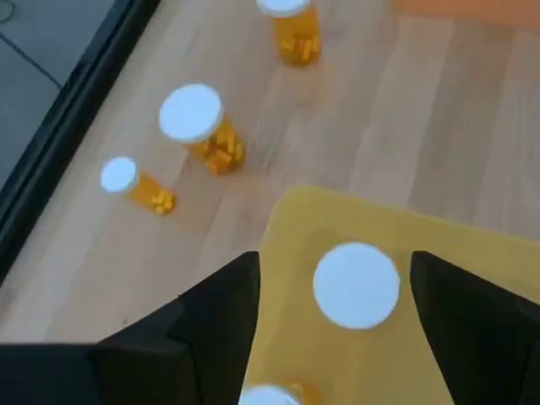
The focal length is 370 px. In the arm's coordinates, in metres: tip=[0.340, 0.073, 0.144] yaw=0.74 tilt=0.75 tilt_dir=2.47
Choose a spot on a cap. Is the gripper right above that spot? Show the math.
Cap: at (357, 285)
Spot straight below the gripper: (350, 304)
Gap right in the image ≈ 0.005 m
Gap up in the image ≈ 0.009 m
Image right, in the arm's axes = (cos(yaw), sin(yaw)) = (cos(0.74), sin(0.74)) = (0.738, 0.674)
Image up, in the arm's axes = (-sin(yaw), cos(yaw)) = (-0.674, 0.738)
Move = gap right · image right + gap up · image up = 0.005 · (0.738, 0.674) + 0.009 · (-0.674, 0.738) = (-0.002, 0.010) m
Target = tip + move = (0.340, 0.073) + (-0.002, 0.010) = (0.338, 0.083) m
Distance to move = √((-0.002)² + 0.010²) = 0.010 m
Lined up (within 0.02 m)? 0.010 < 0.02, so yes
